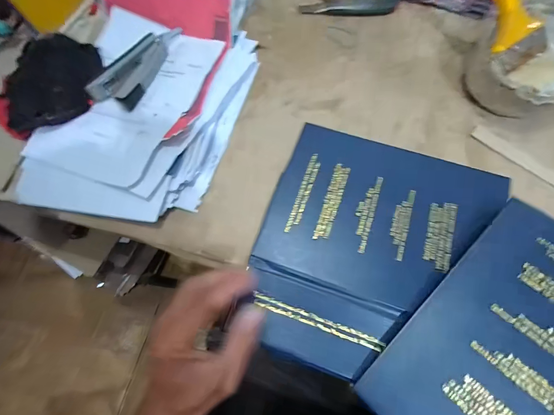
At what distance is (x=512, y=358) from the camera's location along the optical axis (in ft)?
0.879

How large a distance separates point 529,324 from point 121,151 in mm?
527

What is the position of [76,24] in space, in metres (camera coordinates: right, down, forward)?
(-0.352, -0.321, 0.498)

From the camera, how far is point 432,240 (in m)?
0.342

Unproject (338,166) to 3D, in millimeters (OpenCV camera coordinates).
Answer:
(83, -56, 384)

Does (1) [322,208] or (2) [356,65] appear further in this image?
(2) [356,65]

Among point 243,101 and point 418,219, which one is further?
point 243,101

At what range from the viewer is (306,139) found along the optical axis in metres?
0.404

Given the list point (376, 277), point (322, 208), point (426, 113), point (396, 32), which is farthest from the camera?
point (396, 32)

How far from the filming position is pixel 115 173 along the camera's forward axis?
40.4 cm

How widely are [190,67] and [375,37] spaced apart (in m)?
0.301

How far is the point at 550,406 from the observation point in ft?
0.818

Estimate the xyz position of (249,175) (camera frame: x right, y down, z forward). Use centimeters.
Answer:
(-3.8, -4.5, 39.1)

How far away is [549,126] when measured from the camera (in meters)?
0.393

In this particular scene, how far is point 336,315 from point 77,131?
0.432 meters

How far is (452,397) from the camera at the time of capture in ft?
0.871

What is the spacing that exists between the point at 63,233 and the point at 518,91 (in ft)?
2.837

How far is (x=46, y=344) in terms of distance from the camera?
3.778 feet

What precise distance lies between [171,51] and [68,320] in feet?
3.862

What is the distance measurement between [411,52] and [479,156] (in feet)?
0.651

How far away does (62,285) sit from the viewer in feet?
3.533

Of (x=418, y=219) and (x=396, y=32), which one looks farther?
(x=396, y=32)

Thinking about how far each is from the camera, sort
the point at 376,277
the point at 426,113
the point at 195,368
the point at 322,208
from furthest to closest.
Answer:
the point at 426,113
the point at 322,208
the point at 376,277
the point at 195,368
